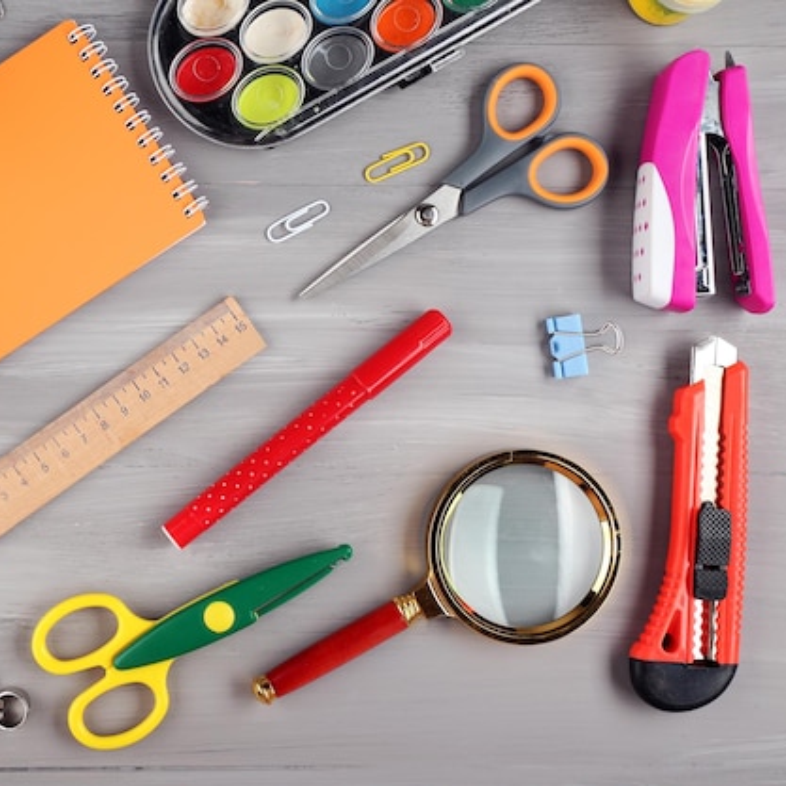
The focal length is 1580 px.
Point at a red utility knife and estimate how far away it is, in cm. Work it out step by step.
Location: (702, 541)
Edge pixels: (683, 707), (720, 342)
Size in the image = sqrt((720 - 683)^2 + (707 - 342)^2) = 367 px
Physical size: about 15.3 cm
Distance from the camera = focal length * physical size / size in the image = 1580 * 15.3 / 367 = 65.9 cm
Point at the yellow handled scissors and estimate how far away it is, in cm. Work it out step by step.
Location: (168, 639)
Edge pixels: (70, 704), (349, 549)
Size in the image = sqrt((349 - 70)^2 + (704 - 549)^2) = 319 px
Physical size: about 13.1 cm
Distance from the camera = focal length * physical size / size in the image = 1580 * 13.1 / 319 = 64.9 cm
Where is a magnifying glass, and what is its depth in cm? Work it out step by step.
Location: (492, 564)
Edge pixels: (255, 692), (605, 500)
Size in the image = sqrt((605 - 255)^2 + (692 - 500)^2) = 399 px
Physical size: about 16.6 cm
Distance from the camera = focal length * physical size / size in the image = 1580 * 16.6 / 399 = 65.7 cm
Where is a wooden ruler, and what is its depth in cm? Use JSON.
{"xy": [89, 434], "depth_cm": 65.9}
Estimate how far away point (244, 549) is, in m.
0.666
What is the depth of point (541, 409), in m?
0.672
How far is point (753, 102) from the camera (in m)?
0.674
